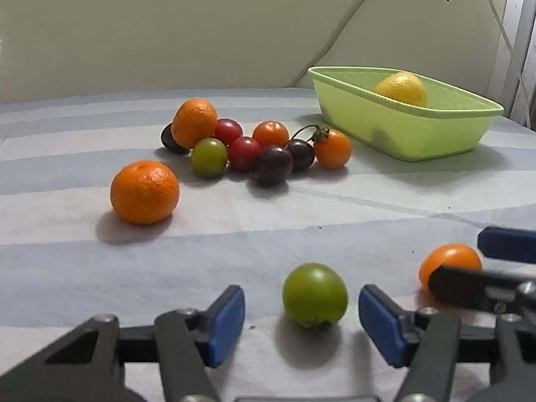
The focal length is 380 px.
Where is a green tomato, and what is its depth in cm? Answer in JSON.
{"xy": [313, 293], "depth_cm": 14.5}
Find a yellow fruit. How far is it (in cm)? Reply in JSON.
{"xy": [403, 87], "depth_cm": 33.8}
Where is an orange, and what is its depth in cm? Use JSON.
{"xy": [146, 191], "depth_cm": 19.0}
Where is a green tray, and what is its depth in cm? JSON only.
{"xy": [455, 118], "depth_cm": 29.3}
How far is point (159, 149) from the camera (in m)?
0.288
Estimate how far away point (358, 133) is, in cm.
34.9
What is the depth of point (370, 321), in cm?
13.2
